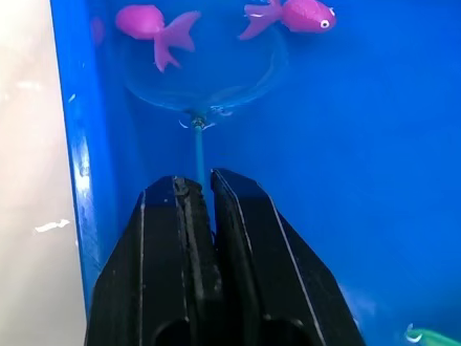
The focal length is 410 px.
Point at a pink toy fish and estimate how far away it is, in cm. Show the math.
Position in the image: (138, 21)
Opposite edges: (126, 34), (192, 43)
Apparent span = √((192 - 126)² + (43 - 34)²) = 67 px
Physical span ≈ 3.0 cm
Distance = focal length · physical span / apparent span = 410 · 3.0 / 67 = 18.4 cm
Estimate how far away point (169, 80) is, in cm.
17.8
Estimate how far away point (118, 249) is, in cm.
6.7
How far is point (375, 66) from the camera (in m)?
0.177
